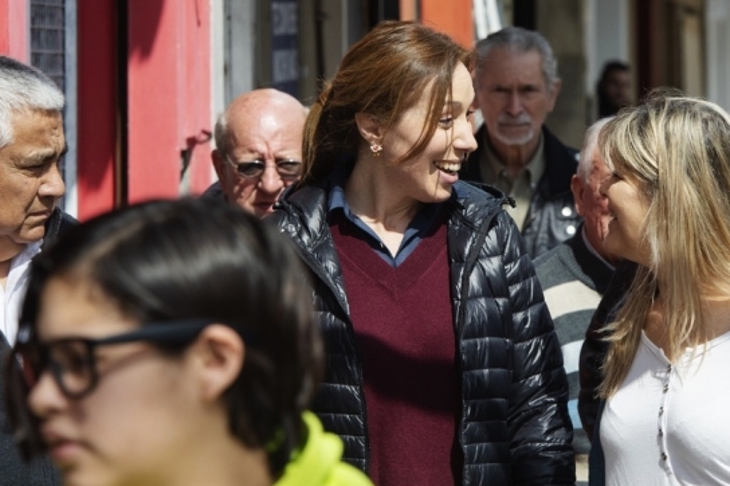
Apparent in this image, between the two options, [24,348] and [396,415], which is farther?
[396,415]

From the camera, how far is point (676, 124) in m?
6.36

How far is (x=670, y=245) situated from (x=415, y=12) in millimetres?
12483

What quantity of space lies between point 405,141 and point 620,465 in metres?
0.94

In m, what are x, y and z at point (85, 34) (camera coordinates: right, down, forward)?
(-0.98, -0.73, 11.86)

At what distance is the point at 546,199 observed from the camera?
12.1 meters

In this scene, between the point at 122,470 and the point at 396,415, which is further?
the point at 396,415

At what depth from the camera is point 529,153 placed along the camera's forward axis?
12434 mm

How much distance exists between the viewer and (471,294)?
6888 millimetres

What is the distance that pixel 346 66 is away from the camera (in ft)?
23.6

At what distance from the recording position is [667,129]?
250 inches

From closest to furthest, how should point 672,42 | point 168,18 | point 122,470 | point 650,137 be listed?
point 122,470
point 650,137
point 168,18
point 672,42

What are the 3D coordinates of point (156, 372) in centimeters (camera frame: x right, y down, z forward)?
(-21, 13, 338)

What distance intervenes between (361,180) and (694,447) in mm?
1340

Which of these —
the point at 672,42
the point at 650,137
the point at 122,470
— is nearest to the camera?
the point at 122,470

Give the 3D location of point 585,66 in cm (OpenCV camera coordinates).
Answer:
(199, -159, 3041)

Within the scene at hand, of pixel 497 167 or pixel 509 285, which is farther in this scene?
pixel 497 167

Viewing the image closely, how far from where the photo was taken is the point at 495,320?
22.7ft

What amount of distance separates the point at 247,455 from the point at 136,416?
22cm

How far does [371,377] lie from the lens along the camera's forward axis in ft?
22.3

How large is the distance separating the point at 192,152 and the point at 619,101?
41.5ft

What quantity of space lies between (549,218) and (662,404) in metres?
5.72

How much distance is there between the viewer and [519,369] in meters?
7.06
